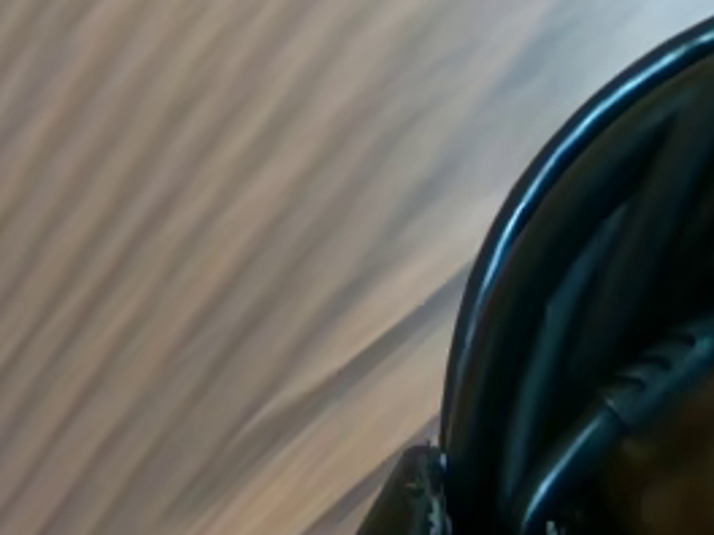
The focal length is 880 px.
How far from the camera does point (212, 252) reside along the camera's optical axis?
124mm

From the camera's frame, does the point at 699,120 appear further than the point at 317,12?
No

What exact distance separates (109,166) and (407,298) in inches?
1.94

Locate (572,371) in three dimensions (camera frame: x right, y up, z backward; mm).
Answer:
(22, -11, -88)

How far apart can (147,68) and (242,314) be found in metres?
0.04

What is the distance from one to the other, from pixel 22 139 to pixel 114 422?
4.4cm

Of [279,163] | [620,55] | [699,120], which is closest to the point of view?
[699,120]

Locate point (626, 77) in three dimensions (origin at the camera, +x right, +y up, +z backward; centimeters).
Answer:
(2.9, 2.1, -9.2)

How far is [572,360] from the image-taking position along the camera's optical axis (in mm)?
89

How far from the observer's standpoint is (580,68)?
0.10m

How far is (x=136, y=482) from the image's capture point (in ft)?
0.42

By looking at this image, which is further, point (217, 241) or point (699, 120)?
point (217, 241)

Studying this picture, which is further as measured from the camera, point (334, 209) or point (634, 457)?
point (334, 209)

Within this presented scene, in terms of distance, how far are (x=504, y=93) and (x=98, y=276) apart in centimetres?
6.4

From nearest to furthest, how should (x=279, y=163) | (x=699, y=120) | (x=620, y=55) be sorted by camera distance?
(x=699, y=120) < (x=620, y=55) < (x=279, y=163)

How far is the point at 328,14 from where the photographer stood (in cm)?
11.7

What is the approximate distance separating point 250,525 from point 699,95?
7.9 centimetres

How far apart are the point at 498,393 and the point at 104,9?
0.08m

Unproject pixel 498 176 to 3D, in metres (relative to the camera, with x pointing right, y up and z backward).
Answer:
(0.017, 0.011, -0.106)

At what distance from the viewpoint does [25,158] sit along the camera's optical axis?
0.14 m

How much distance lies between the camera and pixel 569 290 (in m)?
0.09

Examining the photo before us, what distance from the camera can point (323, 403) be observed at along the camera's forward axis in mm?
116

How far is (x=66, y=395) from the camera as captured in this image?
13.4 centimetres
